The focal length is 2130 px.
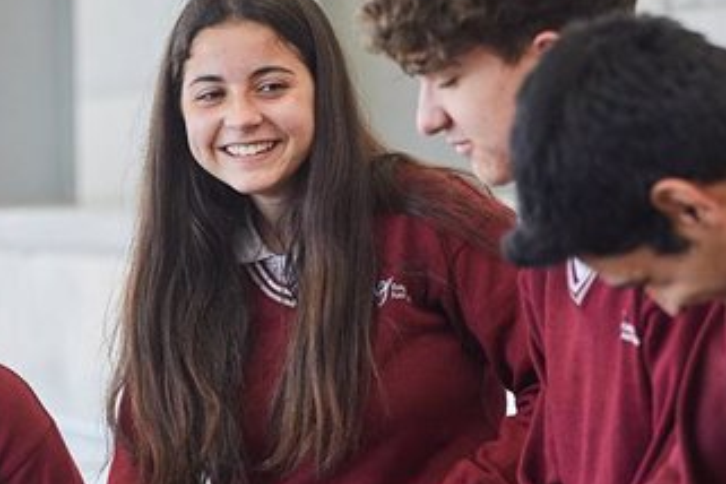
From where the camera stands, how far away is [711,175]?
173cm

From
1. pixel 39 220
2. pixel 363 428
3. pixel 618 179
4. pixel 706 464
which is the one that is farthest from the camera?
pixel 39 220

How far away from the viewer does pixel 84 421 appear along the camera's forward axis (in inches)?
237

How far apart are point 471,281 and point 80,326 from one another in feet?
11.4

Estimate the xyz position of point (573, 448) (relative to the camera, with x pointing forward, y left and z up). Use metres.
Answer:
(2.34, -0.23, -0.23)

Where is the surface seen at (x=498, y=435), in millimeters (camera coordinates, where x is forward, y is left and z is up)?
(2824, -179, -256)

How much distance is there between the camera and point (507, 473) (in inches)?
106

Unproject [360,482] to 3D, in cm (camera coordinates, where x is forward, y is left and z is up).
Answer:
(279, 0, -32)

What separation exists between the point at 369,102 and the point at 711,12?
132cm

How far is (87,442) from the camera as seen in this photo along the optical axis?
18.8ft

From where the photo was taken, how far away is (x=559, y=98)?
1.74m

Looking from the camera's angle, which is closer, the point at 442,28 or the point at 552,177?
the point at 552,177

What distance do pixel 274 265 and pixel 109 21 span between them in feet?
27.2

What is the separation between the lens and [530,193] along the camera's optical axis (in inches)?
69.2

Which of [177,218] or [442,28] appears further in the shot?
[177,218]

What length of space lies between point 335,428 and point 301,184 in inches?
14.2

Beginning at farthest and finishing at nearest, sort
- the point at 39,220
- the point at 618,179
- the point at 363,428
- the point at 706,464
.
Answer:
the point at 39,220, the point at 363,428, the point at 706,464, the point at 618,179

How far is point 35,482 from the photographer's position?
288 cm

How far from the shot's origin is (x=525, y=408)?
2.73 meters

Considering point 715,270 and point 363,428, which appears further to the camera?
point 363,428

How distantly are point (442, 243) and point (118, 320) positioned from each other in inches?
18.5

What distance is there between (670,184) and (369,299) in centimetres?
112

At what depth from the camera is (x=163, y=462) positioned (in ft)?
9.16
